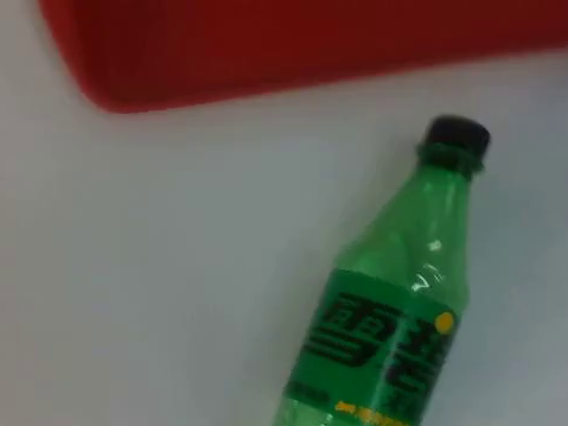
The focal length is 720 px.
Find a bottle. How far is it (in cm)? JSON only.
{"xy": [394, 299], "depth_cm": 29.7}
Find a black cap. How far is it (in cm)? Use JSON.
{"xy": [450, 129], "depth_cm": 32.9}
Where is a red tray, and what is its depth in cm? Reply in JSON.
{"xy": [136, 53], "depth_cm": 37.8}
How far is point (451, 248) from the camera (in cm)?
31.5
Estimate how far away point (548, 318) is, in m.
0.355
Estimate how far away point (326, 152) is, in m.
0.371
